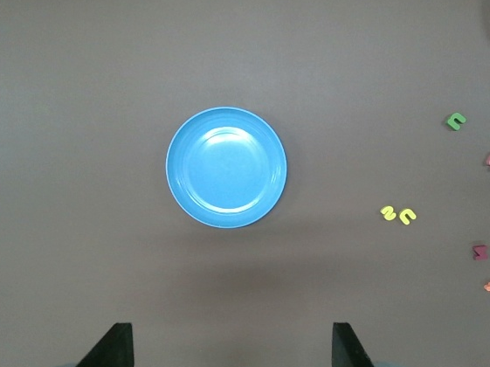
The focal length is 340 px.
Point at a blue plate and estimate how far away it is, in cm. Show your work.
Position in the image: (226, 165)
Endpoints: (166, 167), (286, 167)
Span in the image = 286 − 166 = 120 px
Actual span ≈ 19.6 cm
Distance = focal length × actual span ÷ span in the image = 340 × 19.6 ÷ 120 = 55.5 cm
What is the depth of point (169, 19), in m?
0.539
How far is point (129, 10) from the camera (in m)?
0.539
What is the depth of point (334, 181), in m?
0.574
